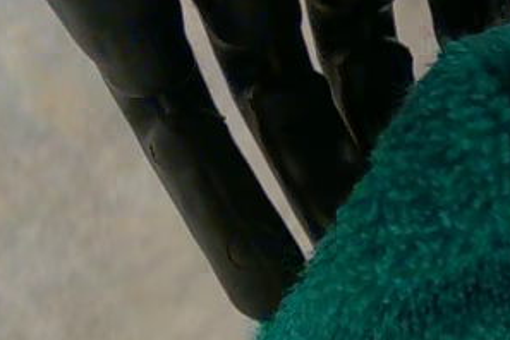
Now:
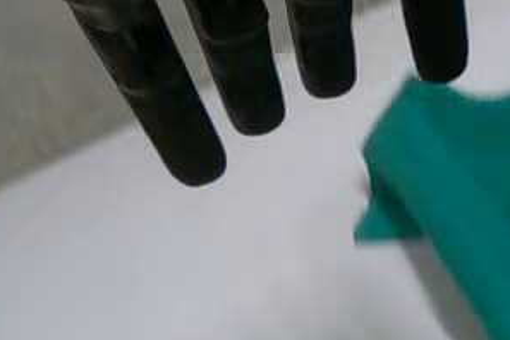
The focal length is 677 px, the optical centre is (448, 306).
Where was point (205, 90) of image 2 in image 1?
out of view
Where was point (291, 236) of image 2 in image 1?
out of view
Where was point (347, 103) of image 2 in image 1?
out of view
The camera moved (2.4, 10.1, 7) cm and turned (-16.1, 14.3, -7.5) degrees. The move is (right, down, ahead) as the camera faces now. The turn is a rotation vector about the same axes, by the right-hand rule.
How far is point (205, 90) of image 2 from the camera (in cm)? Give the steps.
In image 1: out of view, so can't triangulate
Depth by eye ~ 62.5 cm
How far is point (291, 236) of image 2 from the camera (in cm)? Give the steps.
In image 1: out of view, so can't triangulate
Depth by eye ~ 37.0 cm
